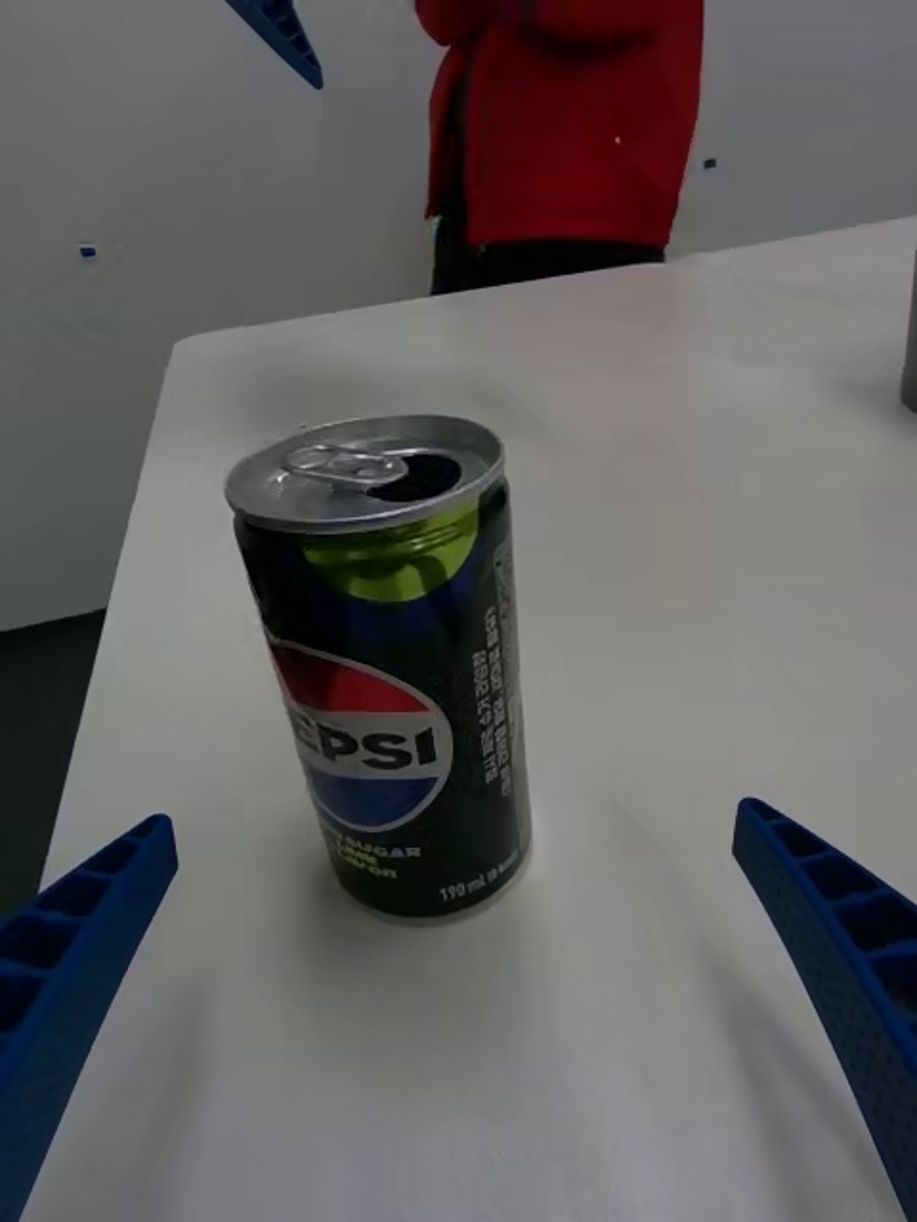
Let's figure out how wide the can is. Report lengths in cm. 4.7
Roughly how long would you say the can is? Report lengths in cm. 11.0
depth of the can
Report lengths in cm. 12.5
